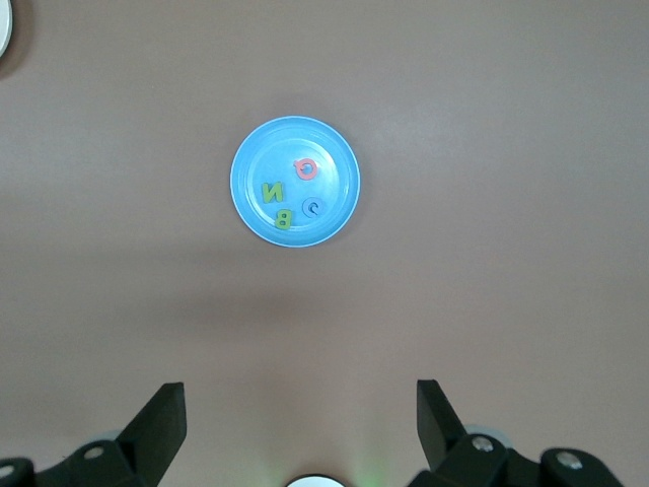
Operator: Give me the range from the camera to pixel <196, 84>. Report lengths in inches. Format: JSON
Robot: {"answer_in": 23.7}
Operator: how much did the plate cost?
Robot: i can't tell the price from a photo.
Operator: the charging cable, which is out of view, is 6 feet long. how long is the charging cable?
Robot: the charging cable is 6 feet long.
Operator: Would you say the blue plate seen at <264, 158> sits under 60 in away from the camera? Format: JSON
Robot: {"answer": true}
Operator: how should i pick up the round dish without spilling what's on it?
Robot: grip it by the rim and keep it level so the loose pieces don't slide off.
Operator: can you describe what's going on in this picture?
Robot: a blue plate holding a few colorful letter-shaped pieces sits on a plain greyish-beige surface. two black gripper fingers reach in from the bottom corners, and bits of pale round objects show at the edges.
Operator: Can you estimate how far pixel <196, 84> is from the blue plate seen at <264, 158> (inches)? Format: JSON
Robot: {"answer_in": 6.0}
